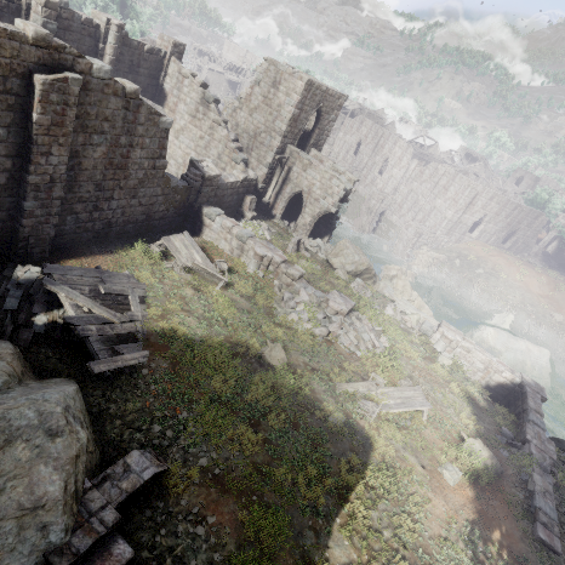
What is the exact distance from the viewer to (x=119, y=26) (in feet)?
69.7

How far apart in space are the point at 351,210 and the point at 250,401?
4729 centimetres

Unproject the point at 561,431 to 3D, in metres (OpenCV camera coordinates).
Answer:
(19.00, 10.13, 27.18)

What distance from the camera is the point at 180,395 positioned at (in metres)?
11.5

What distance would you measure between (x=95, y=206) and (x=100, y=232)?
1436 mm

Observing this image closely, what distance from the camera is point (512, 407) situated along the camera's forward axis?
20.1m

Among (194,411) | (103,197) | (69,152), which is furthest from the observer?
(103,197)

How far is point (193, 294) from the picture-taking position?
54.1 feet

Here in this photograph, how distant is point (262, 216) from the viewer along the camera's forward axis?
1156 inches

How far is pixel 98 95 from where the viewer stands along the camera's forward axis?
13.0m

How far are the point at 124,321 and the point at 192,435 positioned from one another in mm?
4575

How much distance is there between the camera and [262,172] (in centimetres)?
2957

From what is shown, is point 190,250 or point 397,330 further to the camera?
point 397,330

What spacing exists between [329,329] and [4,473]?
13256mm

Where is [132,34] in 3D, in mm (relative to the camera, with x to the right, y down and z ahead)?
(-26023, -42930, 66360)

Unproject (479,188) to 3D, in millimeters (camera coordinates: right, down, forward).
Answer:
(22791, -10907, 46025)

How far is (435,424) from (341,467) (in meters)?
5.63

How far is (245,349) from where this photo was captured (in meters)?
14.4

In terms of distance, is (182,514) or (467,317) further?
(467,317)

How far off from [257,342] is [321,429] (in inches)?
169

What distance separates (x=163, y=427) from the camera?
1031 centimetres

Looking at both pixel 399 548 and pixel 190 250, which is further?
pixel 190 250

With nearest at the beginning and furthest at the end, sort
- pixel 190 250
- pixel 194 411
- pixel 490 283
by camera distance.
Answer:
pixel 194 411, pixel 190 250, pixel 490 283
